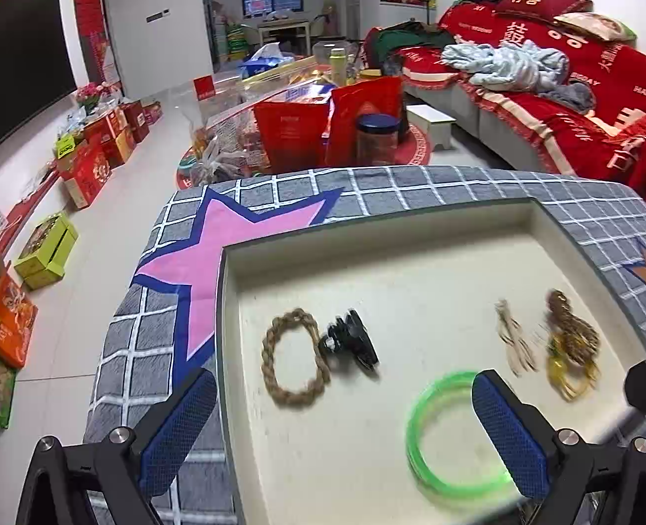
<question>I want to know how far the spot at pixel column 118, row 190 is from the spot at pixel column 213, row 268. Use cm. No need to be exact. Write numbers in words.</question>
<answer>one hundred eighty-eight centimetres</answer>
<question>I'd like the distance from the camera to the spot at pixel column 385, row 181. Use cm. No need to be exact. Write numbers in words.</question>
<answer>thirty-three centimetres</answer>
<question>which one is more distant the spot at pixel column 191, row 517 or the spot at pixel column 118, row 190</question>
<answer>the spot at pixel column 118, row 190</answer>
